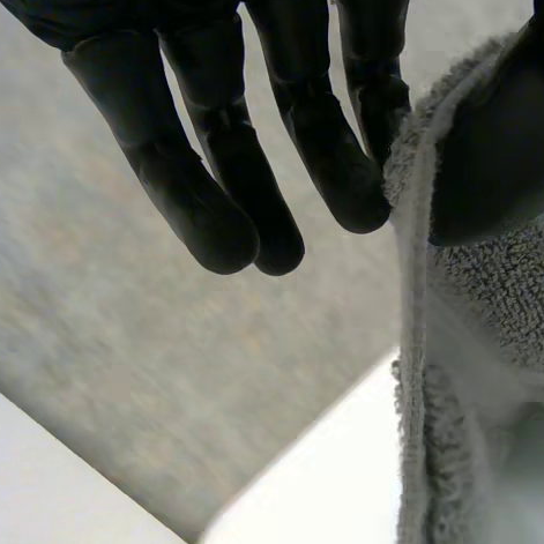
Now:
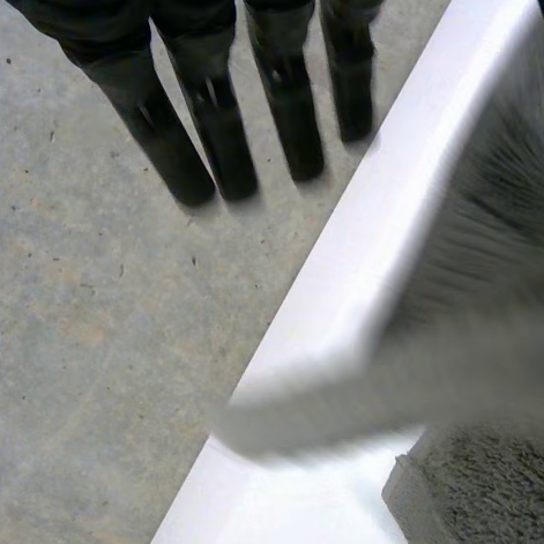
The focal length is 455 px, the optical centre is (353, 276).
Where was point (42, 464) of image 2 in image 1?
[199, 417]
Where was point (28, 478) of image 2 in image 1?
[189, 423]
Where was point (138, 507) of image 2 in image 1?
[242, 465]
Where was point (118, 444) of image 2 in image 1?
[245, 420]
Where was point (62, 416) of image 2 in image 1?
[221, 392]
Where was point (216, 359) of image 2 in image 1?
[322, 386]
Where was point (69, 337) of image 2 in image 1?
[242, 344]
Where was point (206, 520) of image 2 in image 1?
[296, 494]
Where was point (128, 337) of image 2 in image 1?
[275, 355]
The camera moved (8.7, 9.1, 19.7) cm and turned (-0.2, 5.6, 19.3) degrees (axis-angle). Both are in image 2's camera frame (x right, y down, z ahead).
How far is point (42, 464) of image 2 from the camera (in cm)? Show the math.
Match in image 1: (199, 417)
Lens distortion: small
With the camera's turn undone = (199, 417) rotated by (0.2, -5.6, -19.3) degrees = (207, 472)
Disparity in x = 207 - 42 = 165 px
Pixels from centre = 207 - 353 = -146 px
Depth = (focal length * move right - pixels from centre * move ahead) / disparity = (455 * 8.7 - (-146) * 19.7) / 165 = (3958.5 - (-2876.2)) / 165 = 6834.7 / 165 = 41.4 cm
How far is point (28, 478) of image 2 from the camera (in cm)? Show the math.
Match in image 1: (189, 423)
Lens distortion: small
With the camera's turn undone = (189, 423) rotated by (0.2, -5.6, -19.3) degrees = (199, 481)
Disparity in x = 199 - 28 = 171 px
Pixels from centre = 199 - 353 = -154 px
Depth = (focal length * move right - pixels from centre * move ahead) / disparity = (455 * 8.7 - (-154) * 19.7) / 171 = (3958.5 - (-3033.8)) / 171 = 6992.3 / 171 = 40.9 cm
